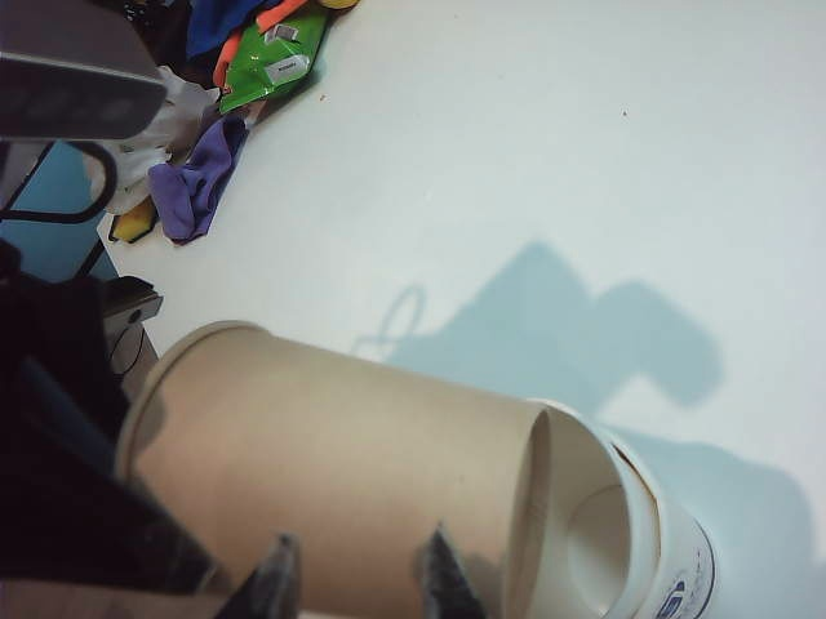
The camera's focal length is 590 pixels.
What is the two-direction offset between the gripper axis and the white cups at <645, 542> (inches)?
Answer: It's 2.8 in to the right and 2.3 in down in the gripper's frame.
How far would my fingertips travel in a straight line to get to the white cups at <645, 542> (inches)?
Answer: Estimated at 4.0 in.
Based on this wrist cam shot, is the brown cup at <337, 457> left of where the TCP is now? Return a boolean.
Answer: true
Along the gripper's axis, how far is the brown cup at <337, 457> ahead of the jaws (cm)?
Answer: That'd be 3.2 cm.
